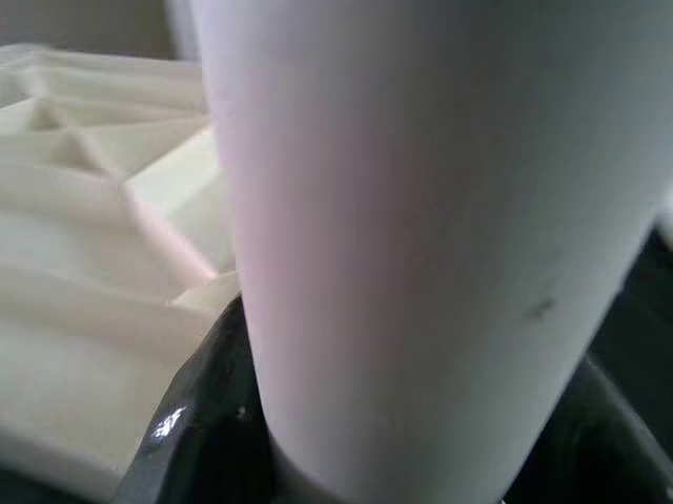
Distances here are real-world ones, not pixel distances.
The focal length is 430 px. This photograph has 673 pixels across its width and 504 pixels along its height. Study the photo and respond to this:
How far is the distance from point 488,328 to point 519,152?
0.90 inches

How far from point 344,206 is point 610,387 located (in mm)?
48

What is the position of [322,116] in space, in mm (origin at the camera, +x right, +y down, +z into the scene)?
(-1, -14, 46)

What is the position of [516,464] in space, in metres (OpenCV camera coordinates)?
(0.026, 0.031, 0.059)

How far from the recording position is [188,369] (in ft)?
0.206

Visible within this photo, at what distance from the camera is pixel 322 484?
0.058 metres

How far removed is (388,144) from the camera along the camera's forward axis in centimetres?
4.5

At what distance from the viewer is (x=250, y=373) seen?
0.061 meters

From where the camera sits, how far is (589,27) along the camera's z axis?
0.039 metres

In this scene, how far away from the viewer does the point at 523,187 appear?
0.046m

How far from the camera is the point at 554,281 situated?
0.052 meters

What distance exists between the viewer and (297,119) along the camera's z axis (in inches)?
1.86

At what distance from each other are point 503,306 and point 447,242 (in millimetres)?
12

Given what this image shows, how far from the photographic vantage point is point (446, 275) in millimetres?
51

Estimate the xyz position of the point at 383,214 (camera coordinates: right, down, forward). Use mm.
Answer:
(6, -4, 49)
